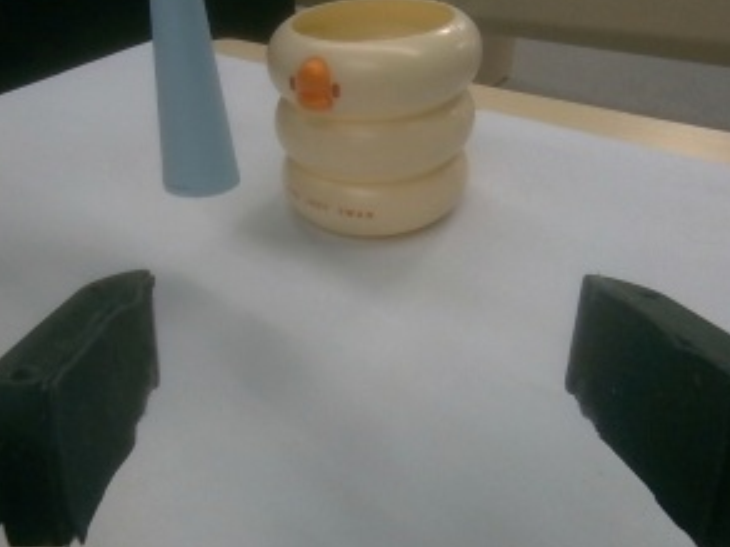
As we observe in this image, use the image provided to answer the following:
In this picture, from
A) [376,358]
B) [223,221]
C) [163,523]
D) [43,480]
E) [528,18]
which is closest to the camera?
[43,480]

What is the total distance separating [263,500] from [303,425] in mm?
31

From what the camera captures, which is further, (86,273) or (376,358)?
(86,273)

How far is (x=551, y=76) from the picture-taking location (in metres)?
1.662

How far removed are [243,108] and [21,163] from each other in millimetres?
169

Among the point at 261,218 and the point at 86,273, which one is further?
the point at 261,218

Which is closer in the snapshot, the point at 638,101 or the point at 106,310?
the point at 106,310

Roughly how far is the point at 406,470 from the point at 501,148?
0.244 meters

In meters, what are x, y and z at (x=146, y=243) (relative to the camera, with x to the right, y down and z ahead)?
(-0.121, -0.017, 0.289)

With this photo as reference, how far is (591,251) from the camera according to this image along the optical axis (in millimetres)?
282

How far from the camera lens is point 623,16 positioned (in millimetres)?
1451

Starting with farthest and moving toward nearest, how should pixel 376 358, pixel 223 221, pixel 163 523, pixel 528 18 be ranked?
pixel 528 18
pixel 223 221
pixel 376 358
pixel 163 523

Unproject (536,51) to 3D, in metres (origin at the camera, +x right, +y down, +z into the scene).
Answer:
(0.502, -0.660, 1.645)

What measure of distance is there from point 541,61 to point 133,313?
5.857 ft

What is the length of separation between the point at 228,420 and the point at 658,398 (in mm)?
158

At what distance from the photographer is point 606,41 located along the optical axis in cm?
150.8

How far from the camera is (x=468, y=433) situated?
201 mm

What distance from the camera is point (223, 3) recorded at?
0.993 metres

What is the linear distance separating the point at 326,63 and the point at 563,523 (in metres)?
0.193

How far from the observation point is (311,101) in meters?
0.238

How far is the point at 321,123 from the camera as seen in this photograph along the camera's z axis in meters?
0.252

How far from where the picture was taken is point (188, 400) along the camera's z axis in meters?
0.210

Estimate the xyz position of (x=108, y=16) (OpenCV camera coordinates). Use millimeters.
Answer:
(-350, -352, 701)
